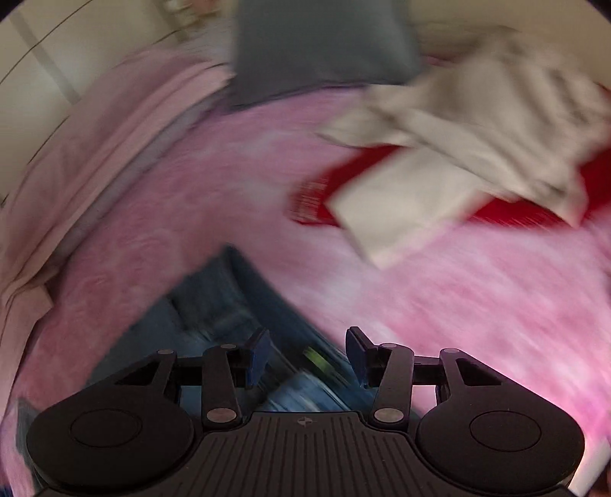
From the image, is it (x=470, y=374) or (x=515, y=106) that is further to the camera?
(x=515, y=106)

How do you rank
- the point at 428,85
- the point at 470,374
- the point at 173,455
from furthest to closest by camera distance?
the point at 428,85 > the point at 470,374 > the point at 173,455

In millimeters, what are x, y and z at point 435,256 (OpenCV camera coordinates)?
(121, -11, 247)

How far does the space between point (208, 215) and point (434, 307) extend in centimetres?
32.6

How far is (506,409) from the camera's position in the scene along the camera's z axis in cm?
5.1

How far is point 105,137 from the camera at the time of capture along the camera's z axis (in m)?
0.438

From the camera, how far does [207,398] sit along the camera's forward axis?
0.209 ft

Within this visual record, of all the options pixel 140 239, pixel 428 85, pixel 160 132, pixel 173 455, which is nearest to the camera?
pixel 173 455

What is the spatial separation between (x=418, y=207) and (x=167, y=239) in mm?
357

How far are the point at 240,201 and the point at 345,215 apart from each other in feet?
0.568

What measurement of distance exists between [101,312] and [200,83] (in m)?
0.493

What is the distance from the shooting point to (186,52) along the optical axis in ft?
1.495

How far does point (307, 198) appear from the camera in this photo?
32.2cm

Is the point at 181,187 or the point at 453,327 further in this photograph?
the point at 181,187

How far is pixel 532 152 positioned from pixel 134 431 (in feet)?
1.051

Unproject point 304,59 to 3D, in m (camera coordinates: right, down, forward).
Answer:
(-0.004, -0.386, 0.424)

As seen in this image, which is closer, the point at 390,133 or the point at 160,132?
the point at 390,133

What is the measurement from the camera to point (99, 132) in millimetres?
430

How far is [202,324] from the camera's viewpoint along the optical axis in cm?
28.4

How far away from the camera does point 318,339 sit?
0.240m

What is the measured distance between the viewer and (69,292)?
44.7 cm

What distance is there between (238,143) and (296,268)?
310 mm

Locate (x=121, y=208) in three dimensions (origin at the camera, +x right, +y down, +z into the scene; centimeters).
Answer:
(-40.2, -13.0, 51.7)
